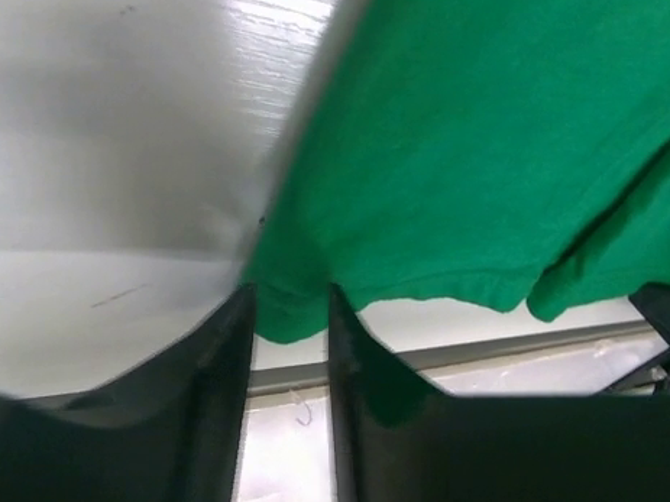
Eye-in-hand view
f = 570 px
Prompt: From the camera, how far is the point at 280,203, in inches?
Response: roughly 5.6 in

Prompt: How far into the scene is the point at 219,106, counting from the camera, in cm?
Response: roughly 11.1 cm

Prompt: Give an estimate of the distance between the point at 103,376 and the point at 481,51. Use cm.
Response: roughly 14.6 cm

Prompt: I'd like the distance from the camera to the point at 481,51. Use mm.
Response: roughly 122 mm

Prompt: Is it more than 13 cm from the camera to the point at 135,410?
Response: no

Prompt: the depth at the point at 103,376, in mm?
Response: roughly 180 mm

